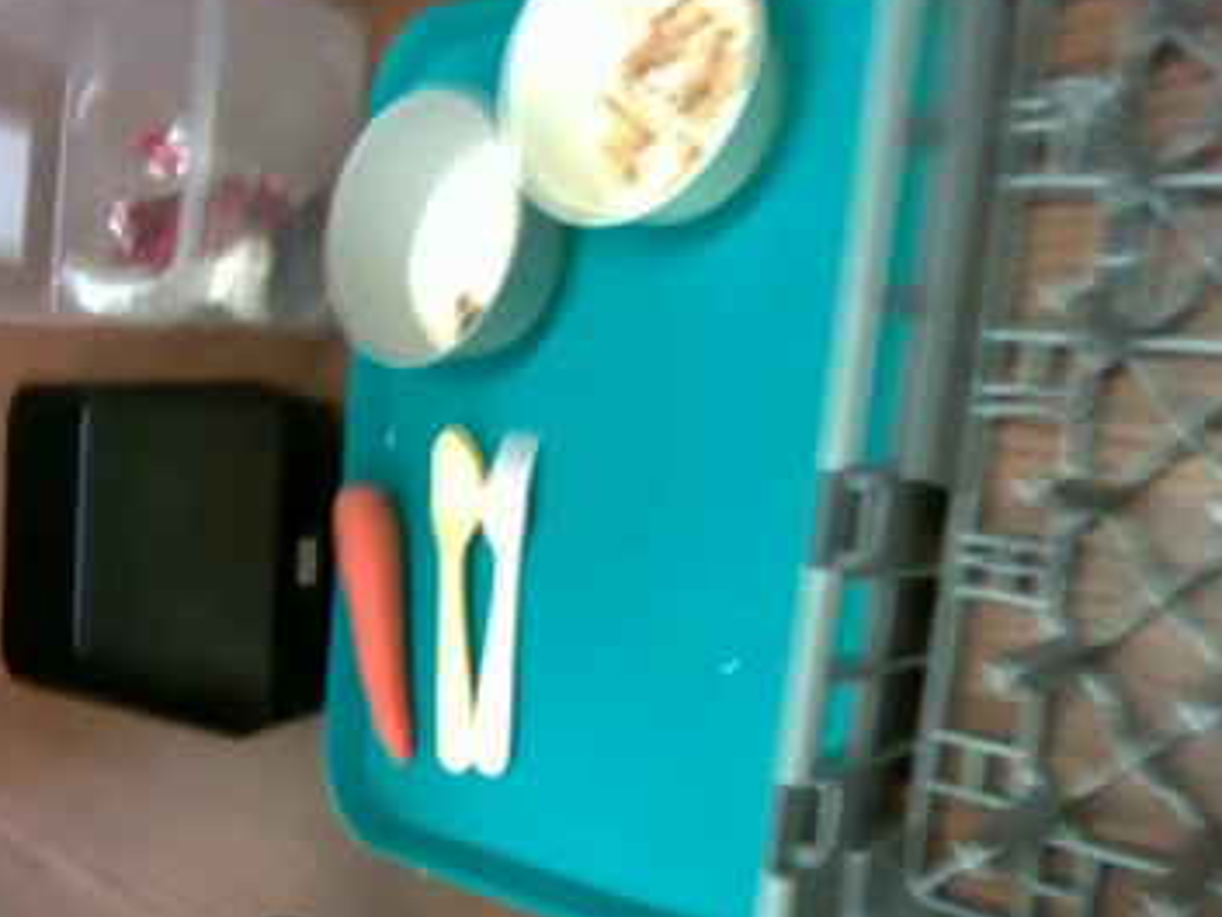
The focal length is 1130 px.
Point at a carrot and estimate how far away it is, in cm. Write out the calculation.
Position in the image: (369, 543)
Opposite edges: (364, 486), (383, 742)
Apparent size = sqrt((383 - 364)**2 + (742 - 486)**2) = 257 px
Actual size ~ 12.6 cm
Distance = focal length * actual size / apparent size = 1130 * 12.6 / 257 = 55.4 cm
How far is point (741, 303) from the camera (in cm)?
46.1
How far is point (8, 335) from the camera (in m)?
0.773
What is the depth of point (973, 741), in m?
0.397
